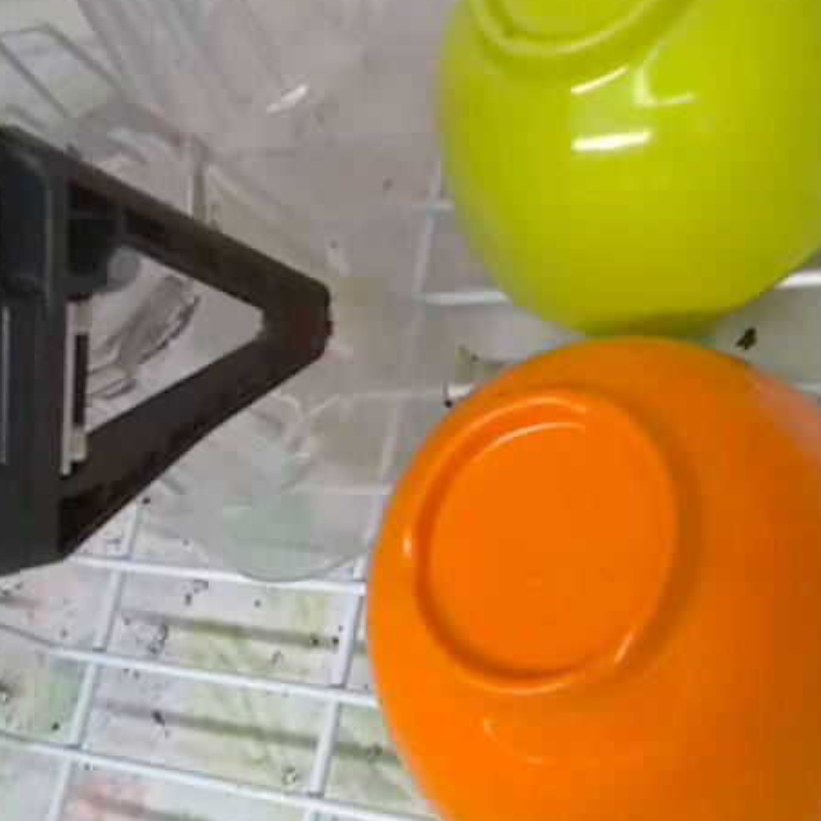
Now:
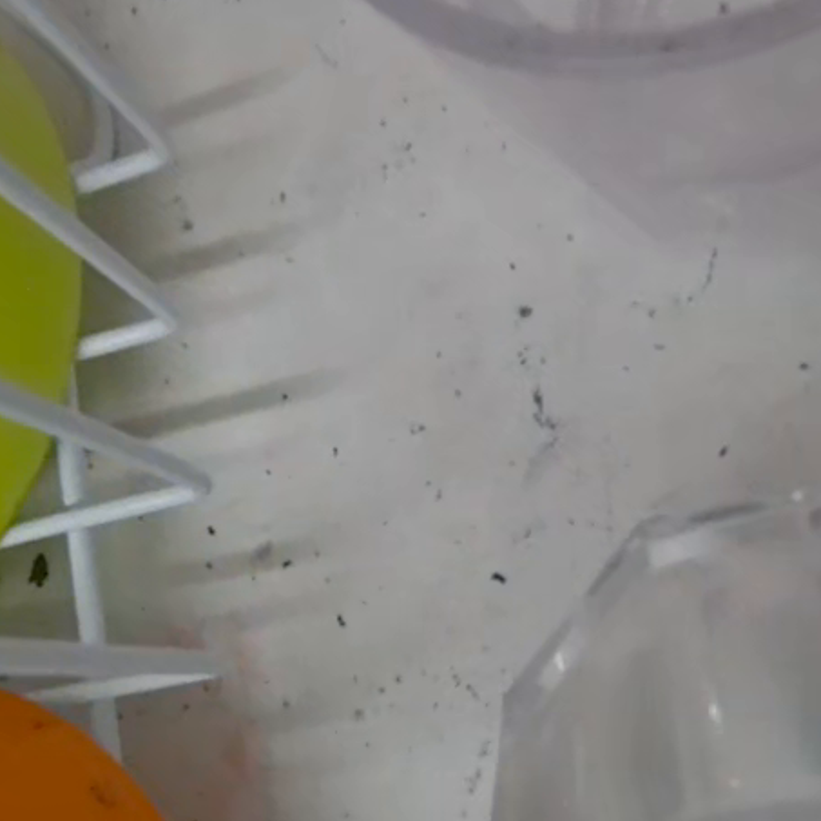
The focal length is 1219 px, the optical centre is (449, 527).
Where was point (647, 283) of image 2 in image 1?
out of view
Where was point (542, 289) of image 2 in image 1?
out of view
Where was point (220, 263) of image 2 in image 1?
out of view
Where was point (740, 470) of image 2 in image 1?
out of view
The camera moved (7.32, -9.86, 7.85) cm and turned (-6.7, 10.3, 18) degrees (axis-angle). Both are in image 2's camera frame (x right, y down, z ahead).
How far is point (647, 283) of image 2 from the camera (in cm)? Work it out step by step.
Match in image 1: out of view, so can't triangulate
Estimated depth ≈ 18.7 cm
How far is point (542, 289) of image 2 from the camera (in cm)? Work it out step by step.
Match in image 1: out of view, so can't triangulate
Estimated depth ≈ 19.3 cm
